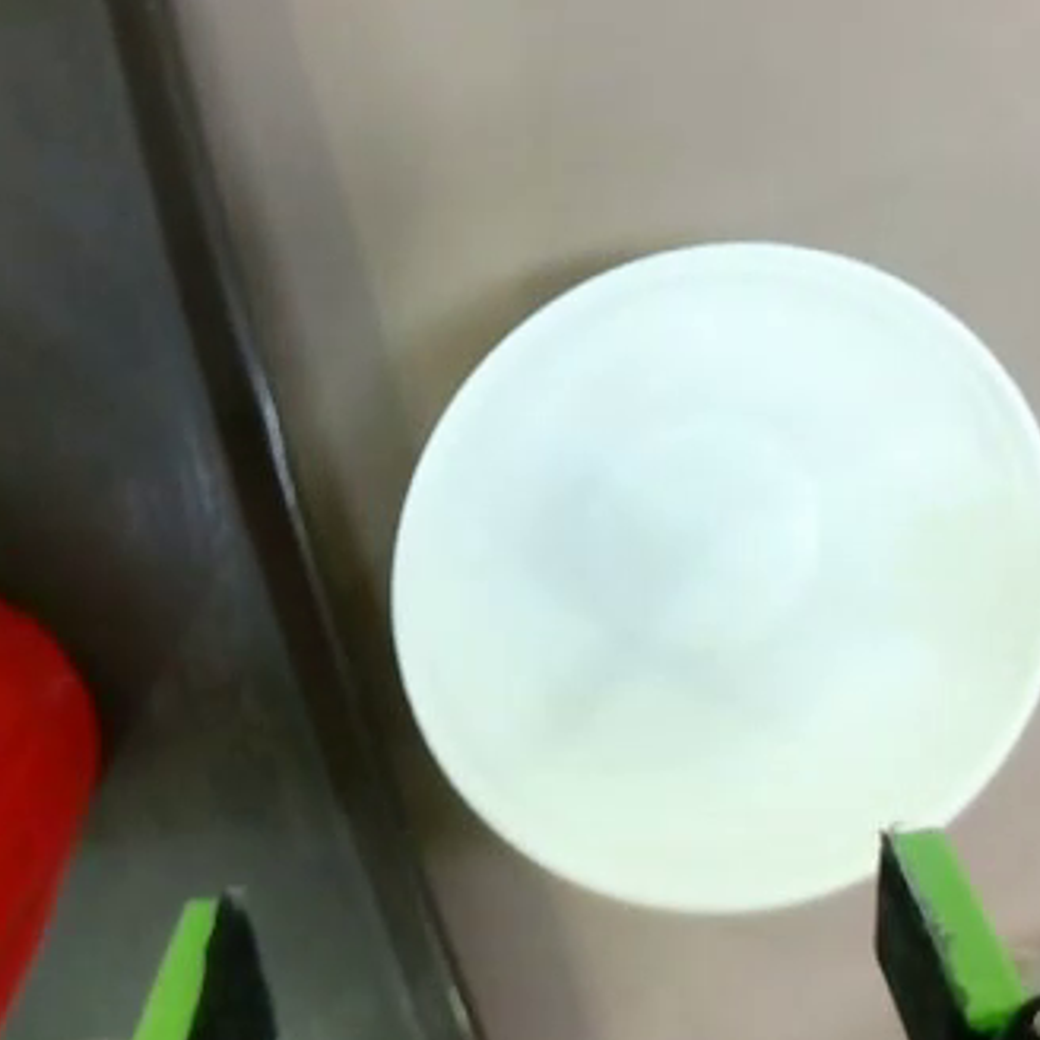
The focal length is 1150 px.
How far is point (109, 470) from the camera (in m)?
0.220
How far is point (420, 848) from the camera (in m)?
0.233
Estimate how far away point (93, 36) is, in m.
0.208
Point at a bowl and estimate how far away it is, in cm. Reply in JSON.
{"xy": [730, 572], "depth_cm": 22.2}
